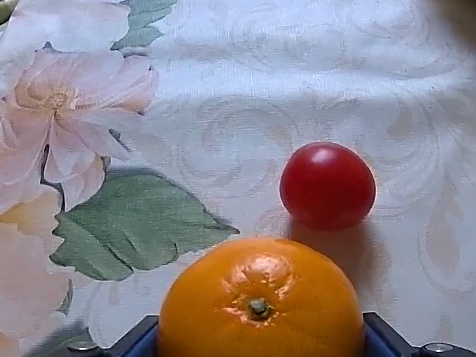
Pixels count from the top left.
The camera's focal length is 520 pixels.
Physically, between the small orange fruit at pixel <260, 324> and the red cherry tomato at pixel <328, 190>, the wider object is the small orange fruit.
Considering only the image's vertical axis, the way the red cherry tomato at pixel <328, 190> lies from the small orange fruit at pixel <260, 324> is up.
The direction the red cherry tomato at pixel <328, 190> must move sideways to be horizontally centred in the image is left.
